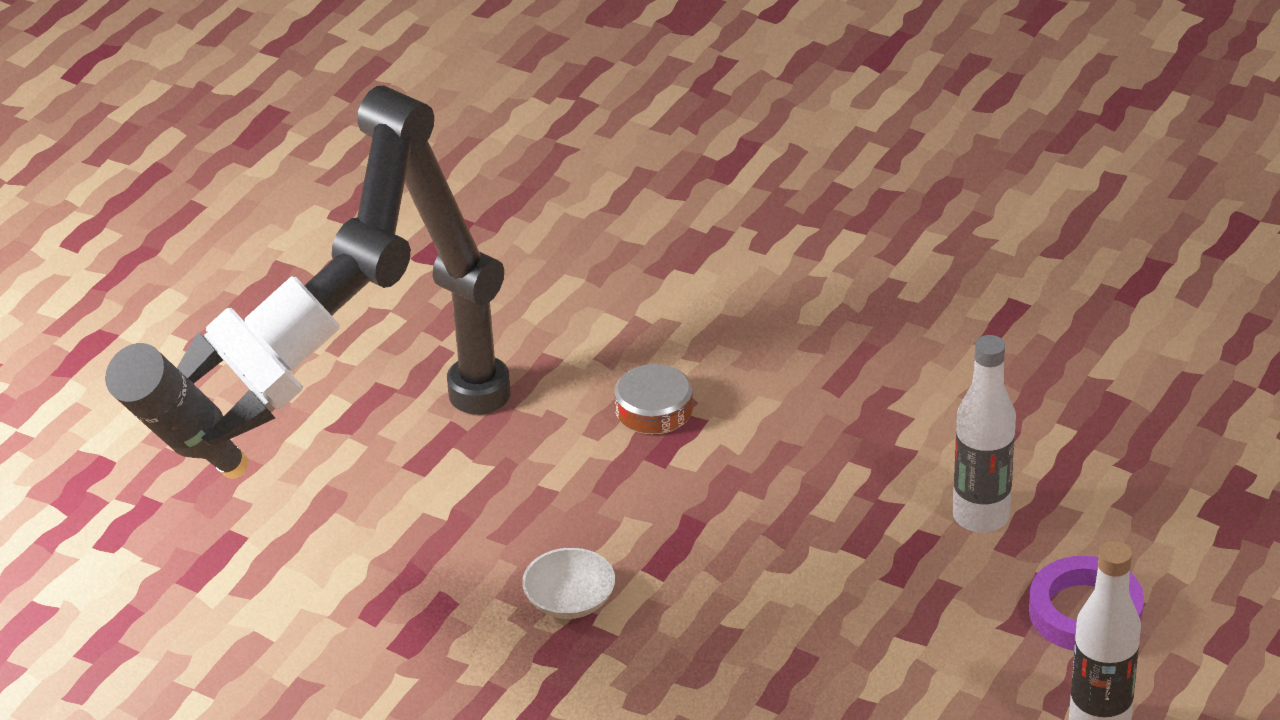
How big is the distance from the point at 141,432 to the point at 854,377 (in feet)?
2.581

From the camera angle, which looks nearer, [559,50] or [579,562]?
[579,562]

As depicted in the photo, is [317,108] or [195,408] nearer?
[195,408]

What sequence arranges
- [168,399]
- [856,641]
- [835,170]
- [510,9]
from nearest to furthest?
[168,399], [856,641], [835,170], [510,9]

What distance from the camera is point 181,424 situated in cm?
288.7

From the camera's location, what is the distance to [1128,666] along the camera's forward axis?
9.419 feet

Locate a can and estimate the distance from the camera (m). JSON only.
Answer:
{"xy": [653, 399], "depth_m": 3.289}

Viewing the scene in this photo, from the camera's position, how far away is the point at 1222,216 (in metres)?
3.554

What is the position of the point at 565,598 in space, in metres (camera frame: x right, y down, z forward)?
(-0.076, 0.244, 3.106)

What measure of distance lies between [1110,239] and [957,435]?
523 millimetres

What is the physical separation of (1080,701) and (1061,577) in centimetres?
20.3

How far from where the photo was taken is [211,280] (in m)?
3.529

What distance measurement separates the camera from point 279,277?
11.578ft

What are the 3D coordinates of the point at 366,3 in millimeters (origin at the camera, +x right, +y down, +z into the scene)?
(-356, -465, 3957)

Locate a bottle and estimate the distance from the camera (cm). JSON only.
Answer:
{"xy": [984, 443], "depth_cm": 308.4}

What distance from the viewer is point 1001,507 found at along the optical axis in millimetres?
3149

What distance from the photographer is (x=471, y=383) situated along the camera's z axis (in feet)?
10.891

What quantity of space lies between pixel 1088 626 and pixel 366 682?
721 millimetres

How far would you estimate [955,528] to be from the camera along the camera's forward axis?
10.402 ft
